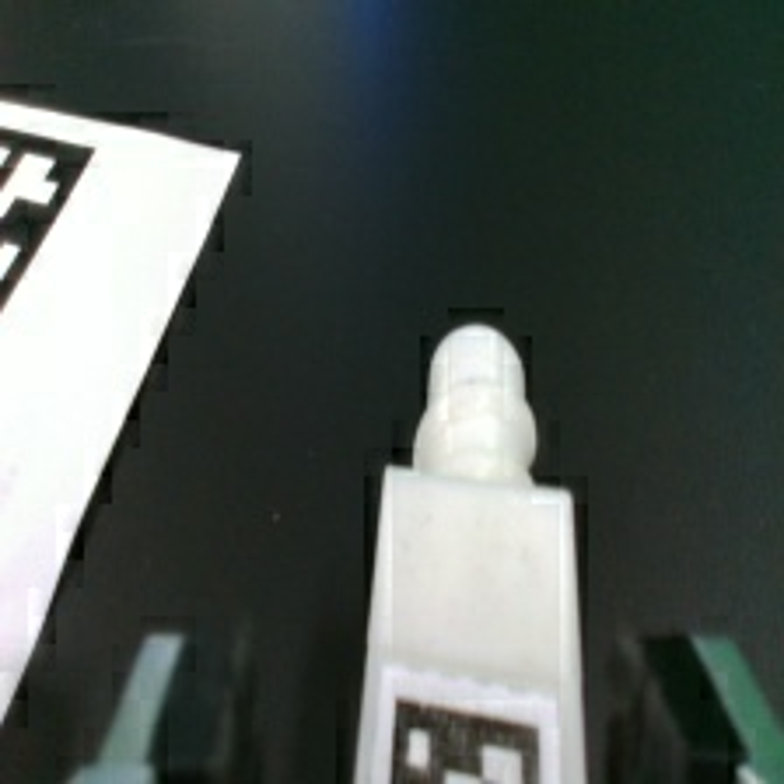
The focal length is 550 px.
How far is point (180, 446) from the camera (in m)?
0.136
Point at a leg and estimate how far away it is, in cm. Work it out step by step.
Position in the image: (470, 579)
Endpoints: (376, 554), (575, 554)
Span in the image = 575 − 376 = 199 px
True span ≈ 3.0 cm
Depth = focal length × true span ÷ span in the image = 550 × 3.0 ÷ 199 = 8.3 cm
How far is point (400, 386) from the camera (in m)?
0.141
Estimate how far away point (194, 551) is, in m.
0.124
